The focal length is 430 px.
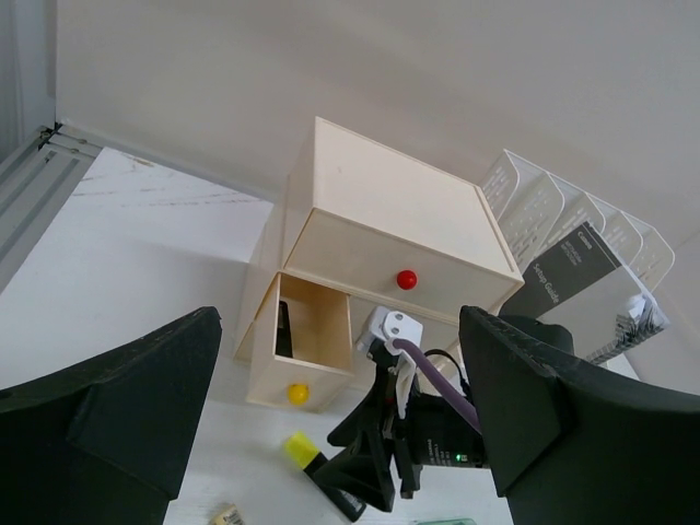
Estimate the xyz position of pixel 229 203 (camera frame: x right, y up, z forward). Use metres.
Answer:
(-0.196, 0.102, 0.677)

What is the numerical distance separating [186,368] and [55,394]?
0.147 ft

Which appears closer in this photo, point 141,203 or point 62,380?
point 62,380

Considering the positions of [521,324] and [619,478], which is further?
[521,324]

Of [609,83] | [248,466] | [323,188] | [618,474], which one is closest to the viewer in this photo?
[618,474]

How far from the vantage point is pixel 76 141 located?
25.25 inches

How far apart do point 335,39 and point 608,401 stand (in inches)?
24.65

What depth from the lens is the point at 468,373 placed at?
0.136m

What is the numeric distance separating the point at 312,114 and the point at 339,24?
133mm

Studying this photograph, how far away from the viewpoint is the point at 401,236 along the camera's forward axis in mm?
377

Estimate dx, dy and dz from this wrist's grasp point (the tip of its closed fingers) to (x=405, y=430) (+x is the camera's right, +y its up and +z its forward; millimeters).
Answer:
(47, -110, 184)

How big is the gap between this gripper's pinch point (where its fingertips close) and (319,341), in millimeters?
306

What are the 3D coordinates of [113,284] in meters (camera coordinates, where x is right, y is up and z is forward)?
(-0.276, -0.019, 0.489)

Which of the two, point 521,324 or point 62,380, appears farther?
point 521,324

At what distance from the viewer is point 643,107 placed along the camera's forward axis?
2.245 ft

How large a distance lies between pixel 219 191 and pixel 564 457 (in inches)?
26.83

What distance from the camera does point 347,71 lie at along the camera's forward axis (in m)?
0.619

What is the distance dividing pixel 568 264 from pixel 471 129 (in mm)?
261

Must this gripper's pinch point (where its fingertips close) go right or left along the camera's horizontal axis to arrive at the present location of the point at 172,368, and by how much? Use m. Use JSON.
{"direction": "left", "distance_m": 0.041}

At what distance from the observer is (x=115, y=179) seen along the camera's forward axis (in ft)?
1.975

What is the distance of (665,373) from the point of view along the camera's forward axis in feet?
2.847

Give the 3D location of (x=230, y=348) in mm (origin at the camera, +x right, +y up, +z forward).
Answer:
(-144, -94, 502)

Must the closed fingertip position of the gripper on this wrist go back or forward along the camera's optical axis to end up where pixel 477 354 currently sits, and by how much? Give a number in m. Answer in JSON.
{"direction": "back", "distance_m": 0.024}

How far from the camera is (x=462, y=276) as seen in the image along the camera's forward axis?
41.3 cm

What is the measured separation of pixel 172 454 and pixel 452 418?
0.266 m

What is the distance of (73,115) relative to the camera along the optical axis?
0.640 metres

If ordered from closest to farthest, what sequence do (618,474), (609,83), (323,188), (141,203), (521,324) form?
(618,474), (521,324), (323,188), (141,203), (609,83)
